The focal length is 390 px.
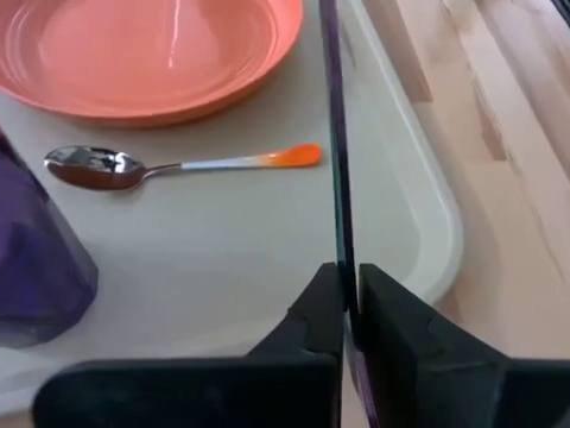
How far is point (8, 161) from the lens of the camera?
0.528 feet

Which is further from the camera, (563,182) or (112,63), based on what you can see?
(112,63)

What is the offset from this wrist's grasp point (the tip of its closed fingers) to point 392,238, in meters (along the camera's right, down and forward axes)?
(0.050, -0.004, 0.141)

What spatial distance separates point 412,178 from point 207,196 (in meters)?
0.14

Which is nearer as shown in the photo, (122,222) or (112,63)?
(122,222)

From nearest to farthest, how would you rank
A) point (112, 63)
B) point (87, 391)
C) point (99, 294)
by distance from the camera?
point (87, 391), point (99, 294), point (112, 63)

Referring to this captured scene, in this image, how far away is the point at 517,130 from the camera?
30.1 cm

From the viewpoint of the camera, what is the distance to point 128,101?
0.30 meters

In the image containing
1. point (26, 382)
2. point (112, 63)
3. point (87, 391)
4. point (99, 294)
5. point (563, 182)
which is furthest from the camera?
point (112, 63)

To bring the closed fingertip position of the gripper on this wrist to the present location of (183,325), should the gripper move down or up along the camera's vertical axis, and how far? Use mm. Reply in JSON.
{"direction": "down", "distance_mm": 42}

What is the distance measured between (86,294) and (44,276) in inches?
1.53

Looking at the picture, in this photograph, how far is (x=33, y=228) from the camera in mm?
173

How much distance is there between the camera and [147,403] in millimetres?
37

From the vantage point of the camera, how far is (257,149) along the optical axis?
281mm

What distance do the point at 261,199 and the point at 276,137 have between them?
0.05 meters

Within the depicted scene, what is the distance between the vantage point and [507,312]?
0.23 meters

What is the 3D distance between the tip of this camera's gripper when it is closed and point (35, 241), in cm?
14.4

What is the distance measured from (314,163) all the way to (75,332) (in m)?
0.18

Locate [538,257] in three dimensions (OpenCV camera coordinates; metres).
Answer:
(0.173, 0.030, 0.245)

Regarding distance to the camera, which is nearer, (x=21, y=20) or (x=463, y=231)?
(x=463, y=231)

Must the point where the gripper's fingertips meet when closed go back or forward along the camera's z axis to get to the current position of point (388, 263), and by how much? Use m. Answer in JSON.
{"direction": "forward", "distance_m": 0.133}

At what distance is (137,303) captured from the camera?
0.23 meters

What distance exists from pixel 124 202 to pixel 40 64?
0.482ft

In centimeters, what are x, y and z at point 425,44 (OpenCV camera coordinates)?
(13.2, -15.9, 34.7)

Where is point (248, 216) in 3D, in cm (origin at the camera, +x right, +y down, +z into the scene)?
(-2.3, 0.2, 25.4)

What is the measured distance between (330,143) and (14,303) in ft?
0.66

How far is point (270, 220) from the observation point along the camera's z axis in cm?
25.3
